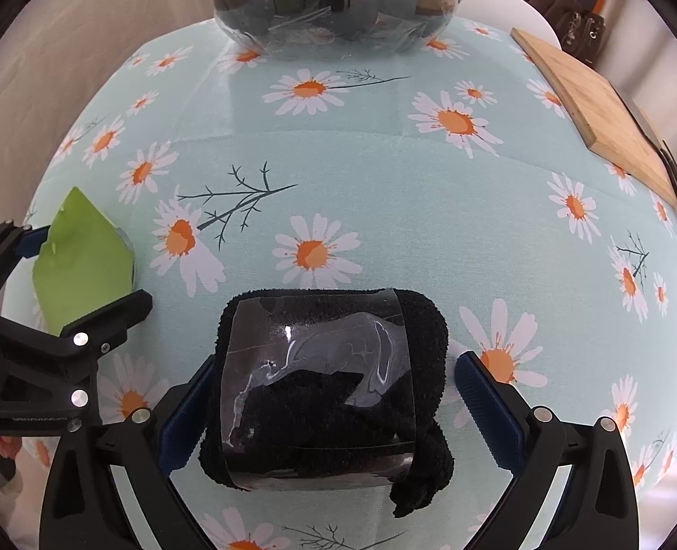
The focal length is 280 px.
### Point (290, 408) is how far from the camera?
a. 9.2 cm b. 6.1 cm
b.

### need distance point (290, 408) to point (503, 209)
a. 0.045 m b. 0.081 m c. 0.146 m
c.

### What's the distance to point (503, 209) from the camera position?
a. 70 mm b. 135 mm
b.

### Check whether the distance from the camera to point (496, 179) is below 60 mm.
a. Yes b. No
b.

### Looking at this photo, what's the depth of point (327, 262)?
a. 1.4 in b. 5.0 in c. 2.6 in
b.

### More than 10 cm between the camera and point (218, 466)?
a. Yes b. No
b.

